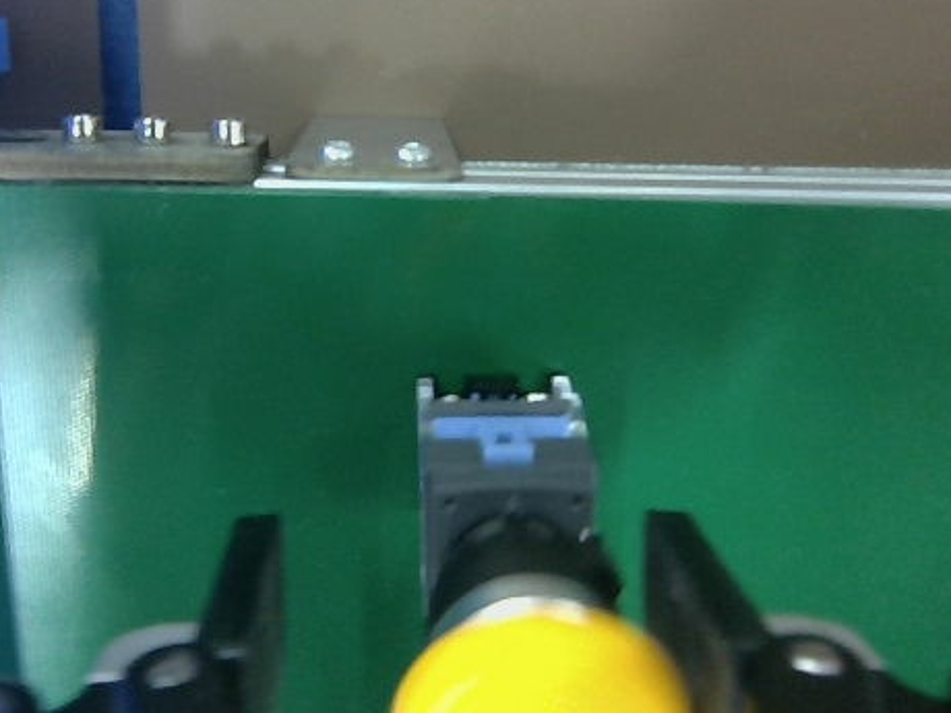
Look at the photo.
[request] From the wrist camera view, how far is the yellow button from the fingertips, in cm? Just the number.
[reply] 4.5
